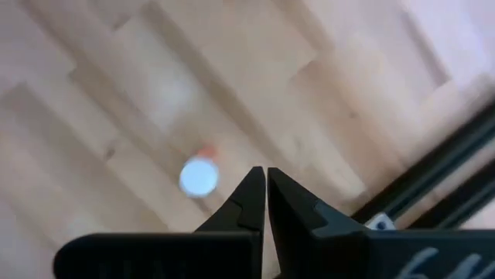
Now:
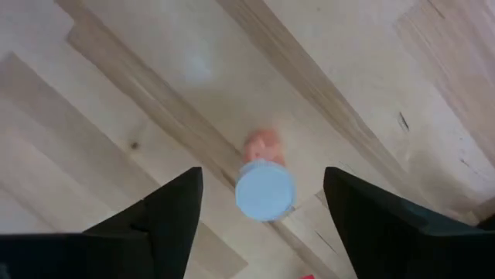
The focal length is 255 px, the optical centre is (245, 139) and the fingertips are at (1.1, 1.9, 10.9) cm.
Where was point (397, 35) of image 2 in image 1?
[294, 86]
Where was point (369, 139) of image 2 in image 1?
[277, 154]
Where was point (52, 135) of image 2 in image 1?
[44, 145]
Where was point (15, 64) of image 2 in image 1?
[24, 91]
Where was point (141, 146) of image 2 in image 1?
[116, 152]
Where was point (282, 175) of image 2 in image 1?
[213, 171]
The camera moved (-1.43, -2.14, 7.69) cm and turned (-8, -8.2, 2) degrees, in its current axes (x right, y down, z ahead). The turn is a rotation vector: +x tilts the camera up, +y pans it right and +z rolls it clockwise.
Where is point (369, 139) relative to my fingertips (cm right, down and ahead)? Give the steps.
Match in image 1: (277, 154)
Lens distortion: small
Corrected for the turn = (277, 154) rotated by (8, 8.2, -2) degrees = (315, 116)
Disparity in x = 315 - 369 = -54 px
Pixels from centre = 315 - 245 = 70 px
Depth = (focal length × move right - pixels from centre × move ahead) / disparity = (255 × (-1.43) - 70 × 7.69) / (-54) = (-364.65 - 538.3) / (-54) = -902.95 / (-54) = 16.7 cm
Right of the camera = (x - centre x) × depth / focal length = (369 - 245) × 16.7 / 255 = 8.1 cm
Down from the camera = (y - centre y) × depth / focal length = (139 - 139) × 16.7 / 255 = 0.0 cm
Offset = (right, down, depth) - fingertips = (8.1, 0.0, 16.7) - (1.1, 1.9, 10.9) = (7.0, -1.9, 5.8) cm
Between the fingers? no
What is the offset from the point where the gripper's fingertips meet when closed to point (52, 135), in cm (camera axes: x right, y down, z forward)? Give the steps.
Match in image 1: (44, 145)
Lens distortion: small
Corrected for the turn = (44, 145) rotated by (8, 8.2, -2) degrees = (97, 116)
Disparity in x = 97 - 52 = 45 px
Pixels from centre = 97 - 245 = -148 px
Depth = (focal length × move right - pixels from centre × move ahead) / disparity = (255 × (-1.43) - (-148) × 7.69) / 45 = (-364.65 - (-1138.12)) / 45 = 773.47 / 45 = 17.2 cm
Right of the camera ≈ -13.2 cm
Down from the camera ≈ -0.3 cm
Offset = (right, down, depth) - fingertips = (-13.2, -0.3, 17.2) - (1.1, 1.9, 10.9) = (-14.3, -2.2, 6.3) cm
Between the fingers? no
